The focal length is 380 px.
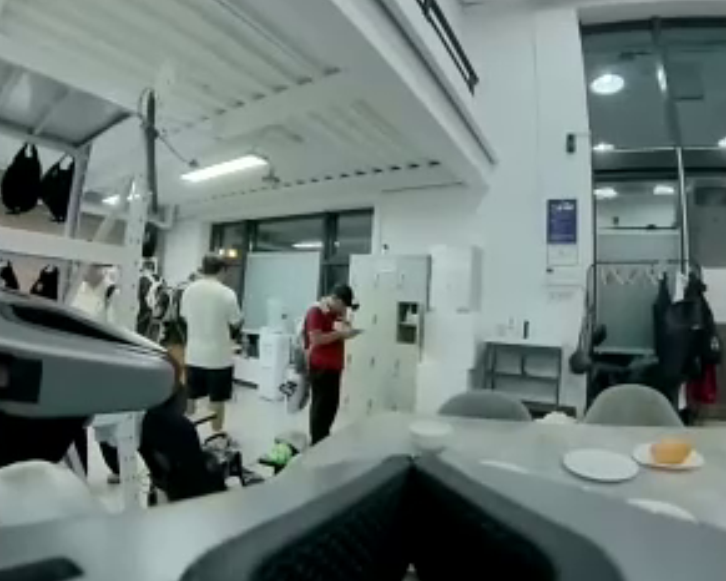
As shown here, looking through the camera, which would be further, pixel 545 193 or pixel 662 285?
pixel 545 193

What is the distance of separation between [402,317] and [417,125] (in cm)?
179.6

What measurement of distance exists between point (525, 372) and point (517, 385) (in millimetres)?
141

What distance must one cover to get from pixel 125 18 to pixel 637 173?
4.404 metres

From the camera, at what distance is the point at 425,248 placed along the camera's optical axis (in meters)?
3.901

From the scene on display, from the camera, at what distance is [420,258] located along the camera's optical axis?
11.771 feet

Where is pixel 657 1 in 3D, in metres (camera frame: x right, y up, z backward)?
(3.034, 3.112, -2.569)

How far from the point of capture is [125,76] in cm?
234.6

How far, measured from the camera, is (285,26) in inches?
74.71

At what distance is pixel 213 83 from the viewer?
253.2 centimetres

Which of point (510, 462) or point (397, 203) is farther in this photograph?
point (397, 203)

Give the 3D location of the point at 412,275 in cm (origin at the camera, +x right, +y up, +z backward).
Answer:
(48.5, 14.6, -360.2)

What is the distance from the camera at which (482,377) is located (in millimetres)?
3398

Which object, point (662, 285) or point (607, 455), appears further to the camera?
point (662, 285)

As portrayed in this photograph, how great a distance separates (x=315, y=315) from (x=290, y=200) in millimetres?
2299

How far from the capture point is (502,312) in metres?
3.447

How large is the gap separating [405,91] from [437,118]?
16.65 inches

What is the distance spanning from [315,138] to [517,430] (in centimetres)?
324.5

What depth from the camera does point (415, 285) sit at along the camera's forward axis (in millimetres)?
3578

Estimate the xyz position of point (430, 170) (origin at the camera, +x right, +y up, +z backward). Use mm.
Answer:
(725, 1321, -3919)

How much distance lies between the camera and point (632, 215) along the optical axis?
305.3cm

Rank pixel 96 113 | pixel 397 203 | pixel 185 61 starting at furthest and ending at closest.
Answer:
pixel 397 203 → pixel 185 61 → pixel 96 113

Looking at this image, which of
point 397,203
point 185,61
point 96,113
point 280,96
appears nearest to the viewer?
point 96,113
